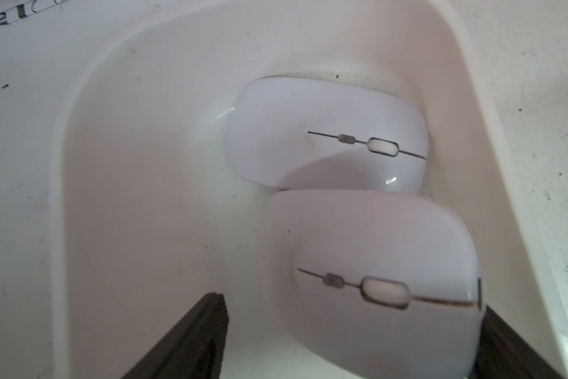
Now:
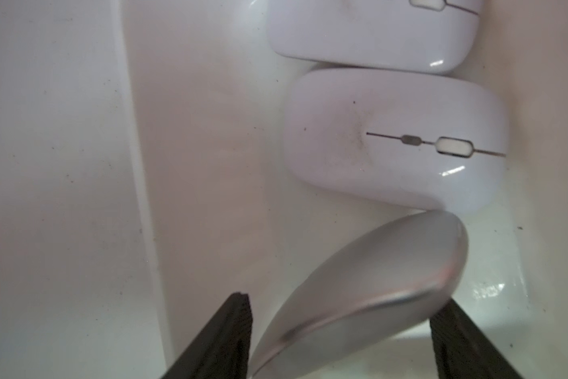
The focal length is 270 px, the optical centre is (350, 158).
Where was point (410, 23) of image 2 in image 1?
[369, 166]
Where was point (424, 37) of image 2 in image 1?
[381, 178]
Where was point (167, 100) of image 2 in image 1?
[109, 245]
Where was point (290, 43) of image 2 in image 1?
[252, 169]
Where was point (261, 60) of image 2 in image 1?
[218, 175]
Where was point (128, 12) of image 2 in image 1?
[72, 156]
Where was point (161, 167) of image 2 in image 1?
[94, 334]
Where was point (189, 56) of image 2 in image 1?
[138, 185]
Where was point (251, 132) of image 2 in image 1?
[203, 251]
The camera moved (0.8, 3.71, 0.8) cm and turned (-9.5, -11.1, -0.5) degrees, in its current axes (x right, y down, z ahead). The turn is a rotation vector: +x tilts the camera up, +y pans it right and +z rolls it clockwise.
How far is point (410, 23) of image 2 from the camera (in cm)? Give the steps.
In image 1: (369, 166)
Lens distortion: small, but non-square pixels can throw off triangulation
Depth ~ 11.7 cm
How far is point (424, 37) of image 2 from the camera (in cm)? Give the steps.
In image 1: (381, 178)
Lens distortion: small, but non-square pixels can throw off triangulation
Depth ~ 11.7 cm
